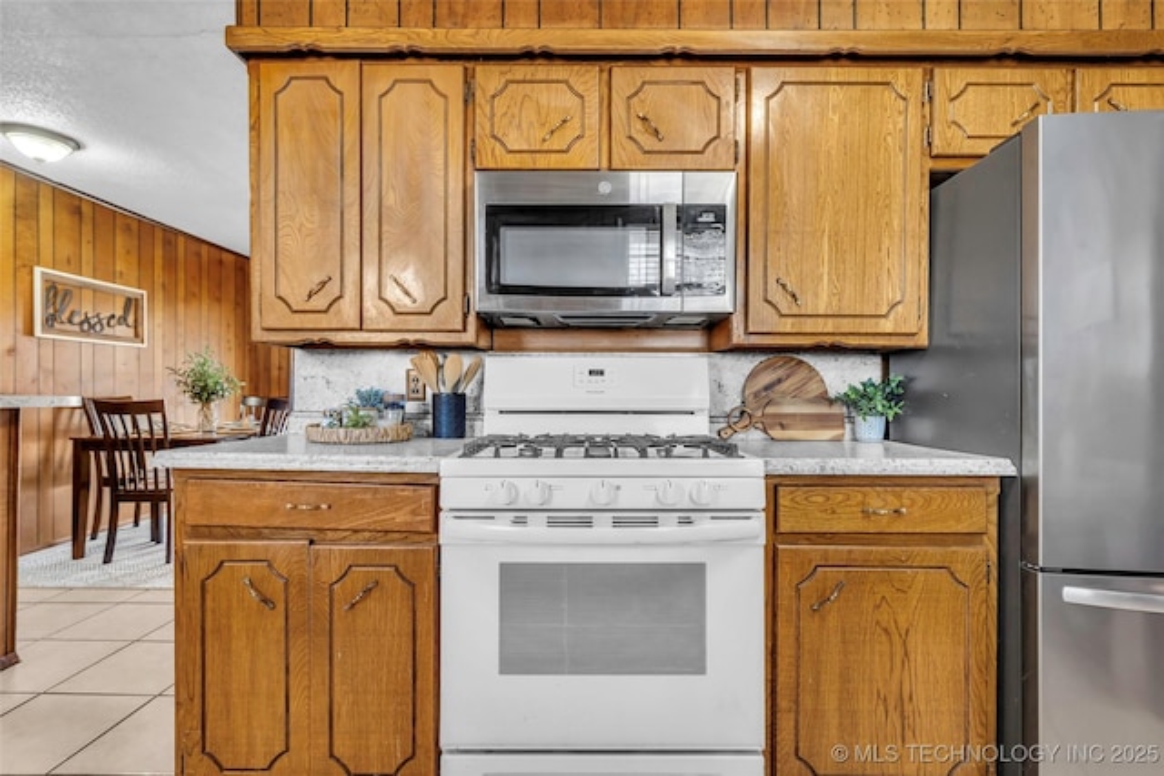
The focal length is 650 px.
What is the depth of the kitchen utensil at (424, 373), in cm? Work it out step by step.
Edge pixels: (430, 350), (430, 390)
Actual size ≈ 13.4 cm
Size in pixels = 390 − 350 = 40 px
Depth = focal length × actual size ÷ size in pixels = 650 × 13.4 ÷ 40 = 217.8 cm
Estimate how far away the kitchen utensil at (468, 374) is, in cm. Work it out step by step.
Edge pixels: (482, 358), (456, 391)
Actual size ≈ 14.2 cm
Size in pixels = √((482 − 456)² + (391 − 358)²) = 42 px
Depth = focal length × actual size ÷ size in pixels = 650 × 14.2 ÷ 42 = 219.8 cm
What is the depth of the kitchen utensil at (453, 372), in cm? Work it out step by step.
Edge pixels: (452, 353), (452, 392)
Actual size ≈ 13.2 cm
Size in pixels = 392 − 353 = 39 px
Depth = focal length × actual size ÷ size in pixels = 650 × 13.2 ÷ 39 = 220.0 cm
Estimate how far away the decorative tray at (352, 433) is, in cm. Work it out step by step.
Edge pixels: (305, 434), (412, 433)
Actual size ≈ 32.9 cm
Size in pixels = √((412 − 305)² + (434 − 433)²) = 107 px
Depth = focal length × actual size ÷ size in pixels = 650 × 32.9 ÷ 107 = 199.9 cm
